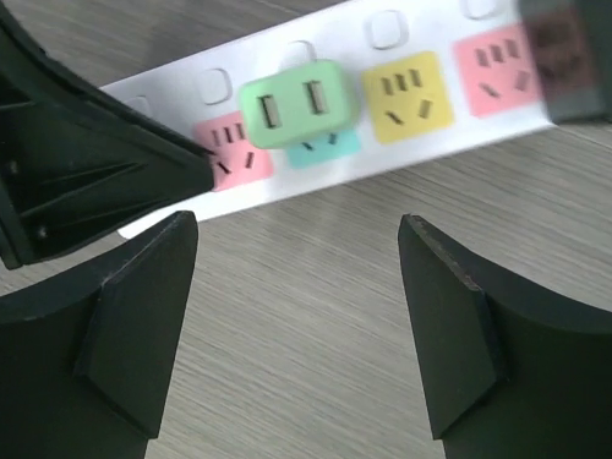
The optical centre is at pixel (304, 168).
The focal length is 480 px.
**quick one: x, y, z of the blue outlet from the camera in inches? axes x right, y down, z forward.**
(0.6, -0.4, 8.5)

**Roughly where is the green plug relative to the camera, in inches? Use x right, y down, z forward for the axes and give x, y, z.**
(0.0, -0.9, 6.8)

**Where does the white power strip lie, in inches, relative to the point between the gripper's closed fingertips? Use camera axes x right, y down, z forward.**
(2.6, -3.3, 2.1)

